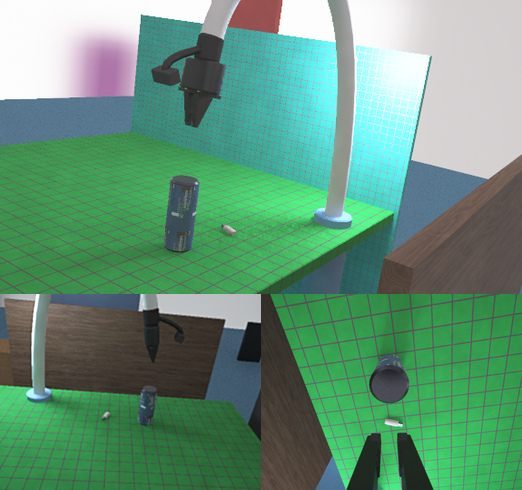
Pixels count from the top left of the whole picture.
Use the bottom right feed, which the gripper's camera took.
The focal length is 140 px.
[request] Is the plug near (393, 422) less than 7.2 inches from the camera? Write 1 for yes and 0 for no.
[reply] 0
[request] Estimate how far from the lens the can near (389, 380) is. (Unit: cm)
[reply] 17.9 centimetres.
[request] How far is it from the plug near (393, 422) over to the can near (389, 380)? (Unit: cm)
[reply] 19.0 centimetres.
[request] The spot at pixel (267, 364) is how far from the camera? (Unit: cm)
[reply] 57.9 centimetres.
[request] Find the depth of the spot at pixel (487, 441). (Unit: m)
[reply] 0.379 metres.
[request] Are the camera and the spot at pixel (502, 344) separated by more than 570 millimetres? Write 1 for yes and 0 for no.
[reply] 0
